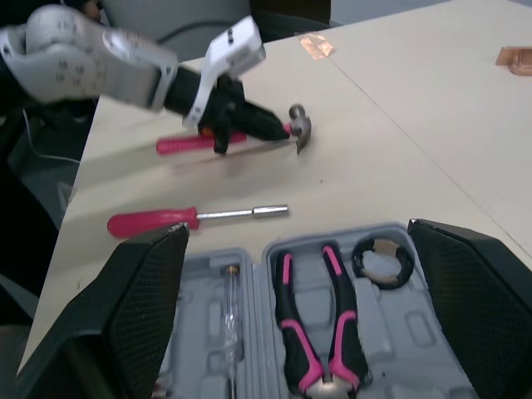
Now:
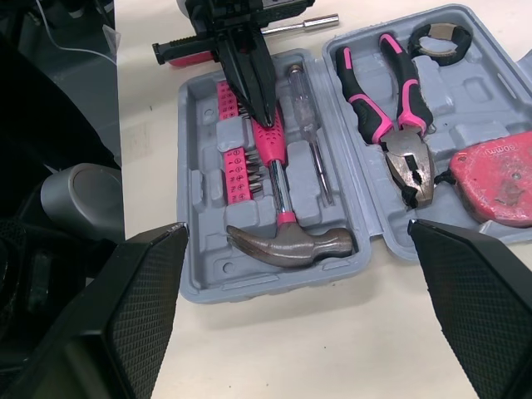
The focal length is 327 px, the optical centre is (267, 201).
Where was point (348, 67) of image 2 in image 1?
[285, 281]
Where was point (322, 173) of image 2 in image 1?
out of view
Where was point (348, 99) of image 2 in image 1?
[280, 323]
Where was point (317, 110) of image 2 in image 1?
[243, 335]
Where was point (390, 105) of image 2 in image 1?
[326, 333]
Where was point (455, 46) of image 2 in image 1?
[399, 268]
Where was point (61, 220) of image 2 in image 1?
out of view
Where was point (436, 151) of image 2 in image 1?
out of view
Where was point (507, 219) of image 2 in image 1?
out of view
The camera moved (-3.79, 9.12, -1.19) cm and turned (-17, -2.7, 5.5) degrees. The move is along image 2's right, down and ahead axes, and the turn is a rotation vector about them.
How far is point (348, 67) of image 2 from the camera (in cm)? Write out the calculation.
In image 1: (285, 281)
Lens distortion: small
With the camera's turn undone = (285, 281) rotated by (17, 2.7, -5.5) degrees = (303, 180)
Disparity in y = 180 - 67 = 113 px
Pixels from centre = 180 - 201 = -21 px
Depth = (focal length * move down - pixels from centre * move ahead) / disparity = (327 * 9.12 - (-21) * (-1.19)) / 113 = (2982.24 - 24.99) / 113 = 2957.25 / 113 = 26.2 cm
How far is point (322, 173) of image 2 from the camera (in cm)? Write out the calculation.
In image 1: out of view, so can't triangulate
Estimated depth: about 23.1 cm
